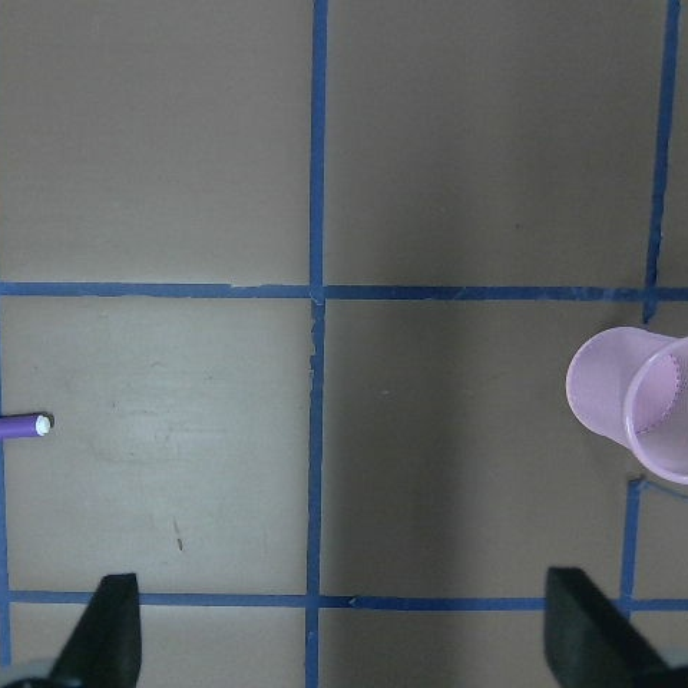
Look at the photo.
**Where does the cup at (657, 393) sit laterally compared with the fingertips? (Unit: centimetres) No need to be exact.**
Right: 26 cm.

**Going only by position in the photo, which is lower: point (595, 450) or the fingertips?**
The fingertips.

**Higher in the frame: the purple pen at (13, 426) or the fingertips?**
The purple pen at (13, 426).

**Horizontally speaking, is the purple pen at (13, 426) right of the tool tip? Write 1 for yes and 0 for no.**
0

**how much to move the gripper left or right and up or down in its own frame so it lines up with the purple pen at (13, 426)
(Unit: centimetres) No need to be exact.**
Left: 21 cm, down: 4 cm.

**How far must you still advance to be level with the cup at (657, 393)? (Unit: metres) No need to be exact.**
0.33 m.

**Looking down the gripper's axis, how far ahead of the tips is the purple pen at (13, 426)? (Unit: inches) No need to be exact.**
13 in.

